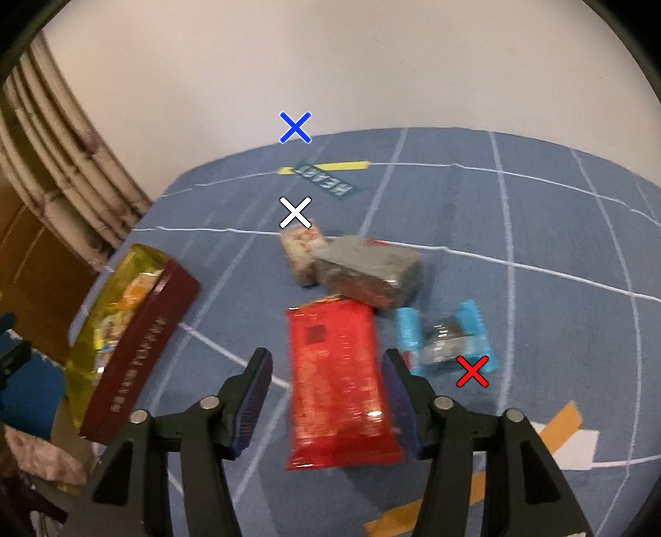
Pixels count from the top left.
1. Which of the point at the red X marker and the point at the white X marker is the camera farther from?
The point at the white X marker.
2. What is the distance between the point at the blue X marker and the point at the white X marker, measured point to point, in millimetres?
240 millimeters.
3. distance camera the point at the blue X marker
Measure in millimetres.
389 millimeters.
